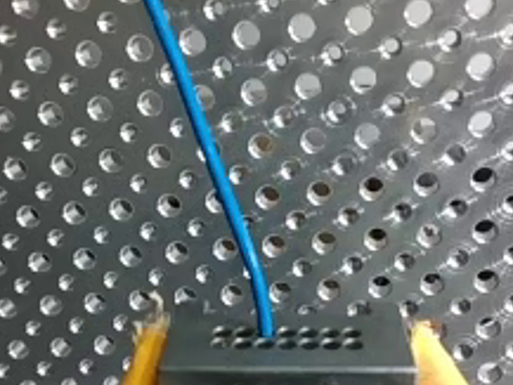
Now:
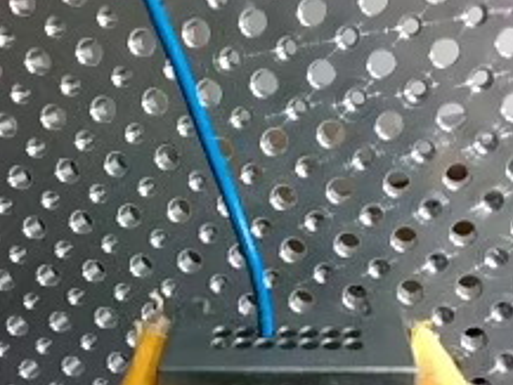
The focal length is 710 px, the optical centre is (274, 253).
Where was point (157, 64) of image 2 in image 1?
[151, 69]
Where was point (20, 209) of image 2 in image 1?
[14, 198]
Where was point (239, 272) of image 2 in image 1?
[225, 266]
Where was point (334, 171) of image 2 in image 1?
[315, 175]
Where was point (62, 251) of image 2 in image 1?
[54, 239]
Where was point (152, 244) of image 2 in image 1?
[141, 236]
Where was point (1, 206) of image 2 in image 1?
out of view
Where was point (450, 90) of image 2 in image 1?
[424, 106]
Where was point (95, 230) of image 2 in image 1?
[87, 221]
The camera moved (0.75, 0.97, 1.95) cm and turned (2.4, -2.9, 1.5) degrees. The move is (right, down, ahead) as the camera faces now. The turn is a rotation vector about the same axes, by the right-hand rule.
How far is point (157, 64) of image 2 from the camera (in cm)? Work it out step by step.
Match in image 1: (151, 69)
Lens distortion: small
Corrected for the turn = (151, 69) rotated by (-2.4, 2.9, -1.5) degrees = (184, 104)
Disparity in y = 104 - 64 = 40 px
Pixels from centre = 104 - 253 = -149 px
Depth = (focal length * move down - pixels from centre * move ahead) / disparity = (710 * 0.97 - (-149) * 1.95) / 40 = (688.7 - (-290.55)) / 40 = 979.25 / 40 = 24.5 cm
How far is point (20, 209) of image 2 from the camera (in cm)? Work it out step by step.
Match in image 1: (14, 198)
Lens distortion: small
Corrected for the turn = (14, 198) rotated by (-2.4, 2.9, -1.5) degrees = (54, 235)
Disparity in x = 54 - 20 = 34 px
Pixels from centre = 54 - 274 = -220 px
Depth = (focal length * move right - pixels from centre * move ahead) / disparity = (710 * 0.75 - (-220) * 1.95) / 34 = (532.5 - (-429)) / 34 = 961.5 / 34 = 28.3 cm
